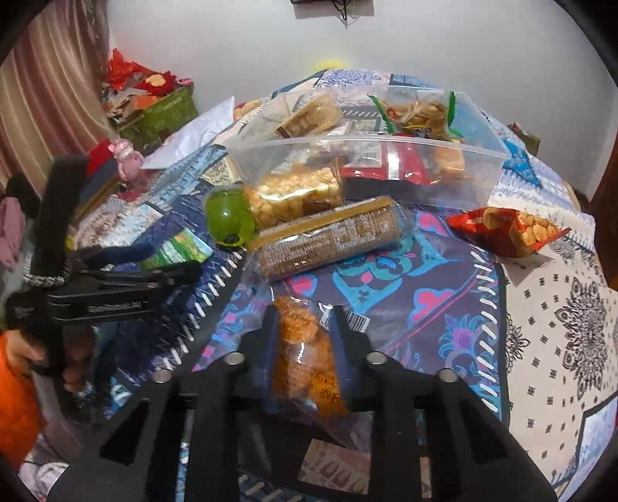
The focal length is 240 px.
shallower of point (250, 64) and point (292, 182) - point (292, 182)
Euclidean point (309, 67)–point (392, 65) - 18.0 inches
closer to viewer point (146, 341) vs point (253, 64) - point (146, 341)
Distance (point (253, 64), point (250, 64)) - 1.0 inches
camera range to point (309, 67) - 40.6 inches
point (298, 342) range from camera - 4.4 inches
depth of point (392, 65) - 34.9 inches
